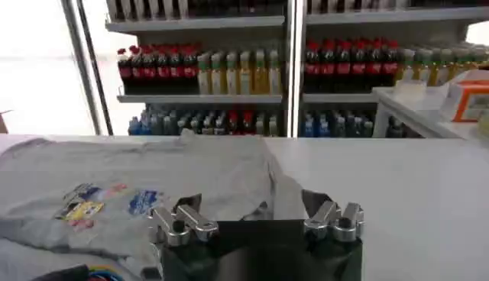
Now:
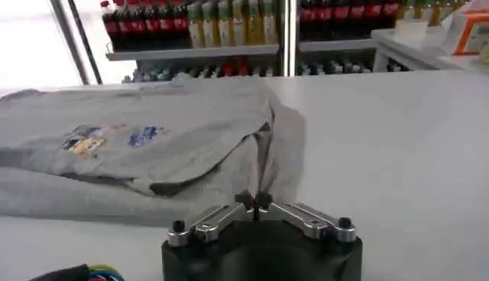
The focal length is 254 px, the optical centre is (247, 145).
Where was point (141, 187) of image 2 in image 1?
[134, 268]
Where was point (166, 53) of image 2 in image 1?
[174, 98]
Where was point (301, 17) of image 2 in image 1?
[305, 70]
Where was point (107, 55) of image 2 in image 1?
[118, 97]
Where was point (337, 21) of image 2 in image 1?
[339, 77]
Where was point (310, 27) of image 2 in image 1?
[314, 80]
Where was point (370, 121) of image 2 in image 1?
[371, 197]
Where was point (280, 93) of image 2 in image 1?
[281, 157]
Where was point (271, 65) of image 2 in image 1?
[275, 113]
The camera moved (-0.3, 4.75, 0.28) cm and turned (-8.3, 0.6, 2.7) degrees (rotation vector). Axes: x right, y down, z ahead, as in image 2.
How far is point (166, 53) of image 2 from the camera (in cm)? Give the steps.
Same point in image 1: (174, 98)
Lens distortion: small
With the camera's turn undone = (174, 98) rotated by (8.3, -0.6, -2.7) degrees = (165, 62)
Disparity in y = 62 - 53 = 9 px, too small to triangulate
Depth by eye ~ 125.8 cm
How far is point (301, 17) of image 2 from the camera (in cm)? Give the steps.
Same point in image 1: (305, 70)
Lens distortion: small
With the camera's turn undone = (305, 70) rotated by (8.3, -0.6, -2.7) degrees = (301, 25)
Disparity in y = 25 - 17 = 8 px, too small to triangulate
Depth by eye ~ 115.0 cm
